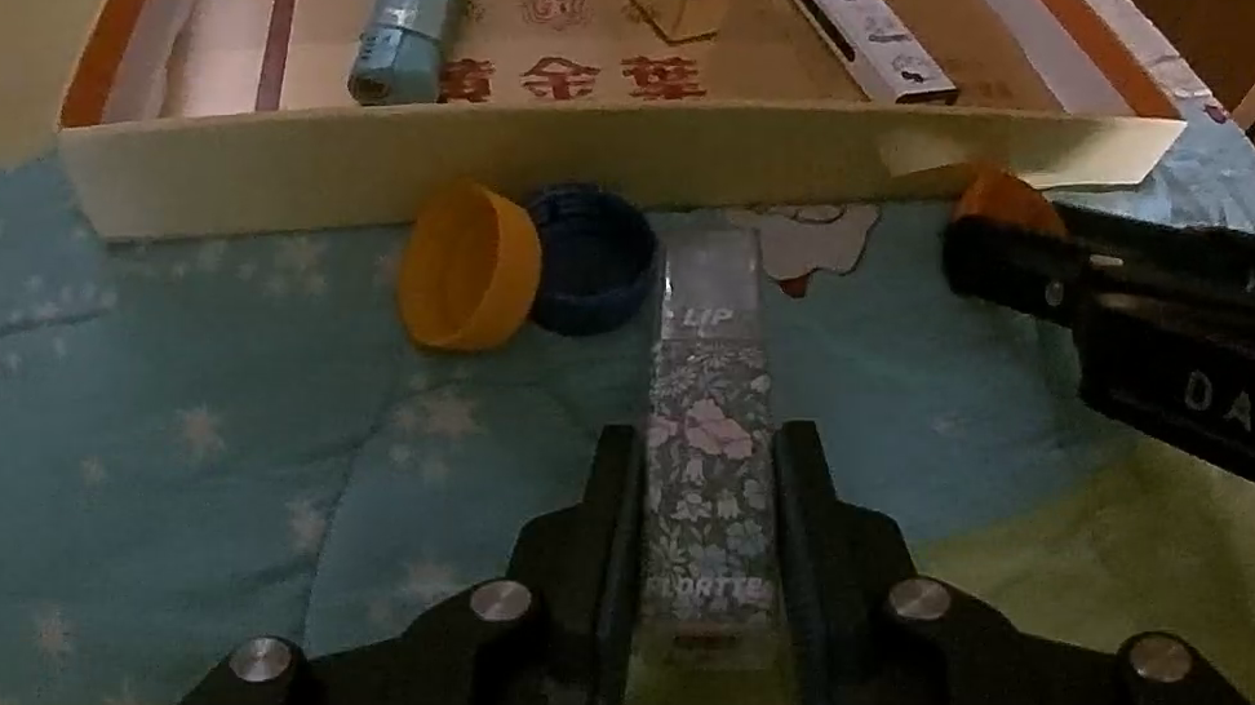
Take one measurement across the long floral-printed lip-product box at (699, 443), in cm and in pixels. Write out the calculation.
Physical span ≈ 1.8 cm
Edges: (646, 443), (770, 443)
Span in the image = 770 − 646 = 124 px
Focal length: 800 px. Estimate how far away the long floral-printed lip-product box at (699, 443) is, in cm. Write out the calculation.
Depth = focal length × physical span / span in the image = 800 × 1.8 / 124 = 11.6 cm
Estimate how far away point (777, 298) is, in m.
0.17
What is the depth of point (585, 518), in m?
0.10
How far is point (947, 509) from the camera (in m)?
0.15
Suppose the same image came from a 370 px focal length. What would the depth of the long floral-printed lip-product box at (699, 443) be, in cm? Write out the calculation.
Depth = focal length × physical span / span in the image = 370 × 1.8 / 124 = 5.4 cm
